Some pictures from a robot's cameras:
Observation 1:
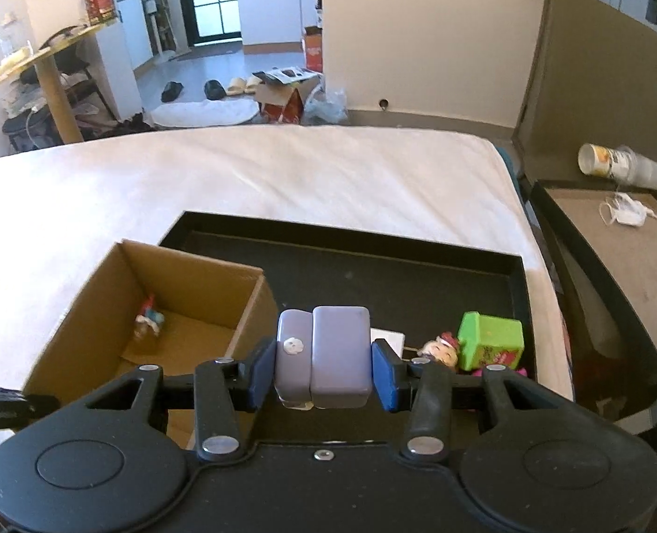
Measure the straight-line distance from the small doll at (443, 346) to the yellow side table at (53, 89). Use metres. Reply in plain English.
Estimated: 1.180 meters.
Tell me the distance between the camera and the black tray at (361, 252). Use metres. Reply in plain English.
It's 0.365 meters away.
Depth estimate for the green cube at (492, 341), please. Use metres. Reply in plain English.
The camera is 0.247 meters from the green cube at (492, 341).
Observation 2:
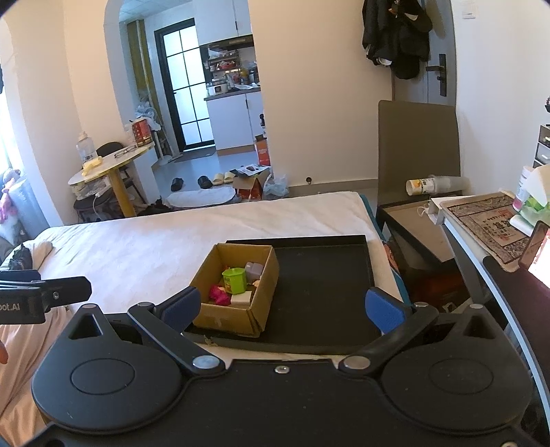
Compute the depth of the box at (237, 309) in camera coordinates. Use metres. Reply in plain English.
It's 0.410 meters away.
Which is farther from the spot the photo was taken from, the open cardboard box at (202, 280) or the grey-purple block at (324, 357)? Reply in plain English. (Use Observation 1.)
That's the open cardboard box.
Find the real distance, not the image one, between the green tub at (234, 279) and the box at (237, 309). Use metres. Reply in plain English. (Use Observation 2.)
Approximately 0.123 meters.
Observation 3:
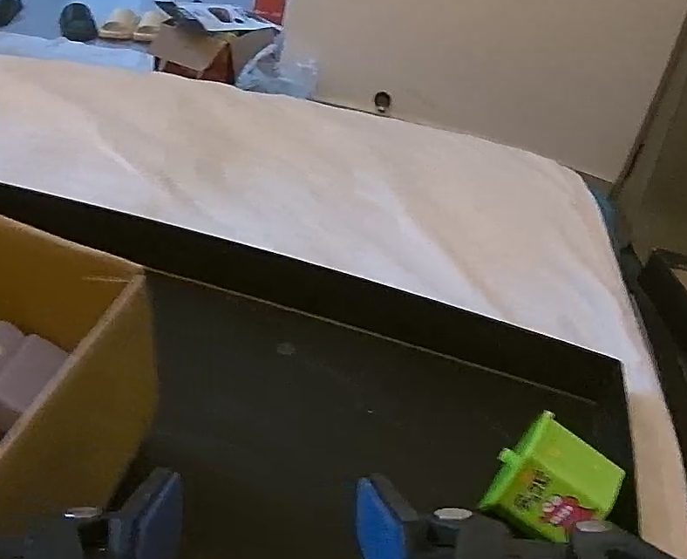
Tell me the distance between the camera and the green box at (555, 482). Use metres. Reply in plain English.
Somewhere near 0.244 meters.
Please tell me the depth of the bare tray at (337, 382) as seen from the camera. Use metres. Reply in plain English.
Depth: 0.320 meters.
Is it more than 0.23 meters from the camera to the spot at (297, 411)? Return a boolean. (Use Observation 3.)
True
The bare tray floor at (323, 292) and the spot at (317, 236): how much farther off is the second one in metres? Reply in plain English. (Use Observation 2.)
0.120 meters.
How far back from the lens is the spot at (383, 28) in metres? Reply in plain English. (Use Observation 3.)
About 1.348 meters from the camera.
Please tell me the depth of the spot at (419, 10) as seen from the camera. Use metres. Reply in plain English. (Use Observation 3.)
Estimated at 1.316 meters.
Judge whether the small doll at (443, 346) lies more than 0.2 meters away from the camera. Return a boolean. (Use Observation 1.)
True
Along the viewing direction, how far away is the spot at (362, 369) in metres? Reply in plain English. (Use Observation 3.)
0.329 meters or so.
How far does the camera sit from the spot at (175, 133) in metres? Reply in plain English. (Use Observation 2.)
Around 3.003 meters.
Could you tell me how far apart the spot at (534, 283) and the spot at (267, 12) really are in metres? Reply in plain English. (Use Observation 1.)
They're about 2.427 meters apart.
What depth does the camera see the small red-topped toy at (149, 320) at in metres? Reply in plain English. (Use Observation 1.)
0.277 meters from the camera.
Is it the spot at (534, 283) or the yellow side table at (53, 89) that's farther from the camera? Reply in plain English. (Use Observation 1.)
It's the yellow side table at (53, 89).
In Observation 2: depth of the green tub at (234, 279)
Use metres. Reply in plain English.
Close to 0.527 meters.
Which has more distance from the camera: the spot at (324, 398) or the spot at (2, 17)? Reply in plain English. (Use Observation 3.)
The spot at (2, 17), I'd say.
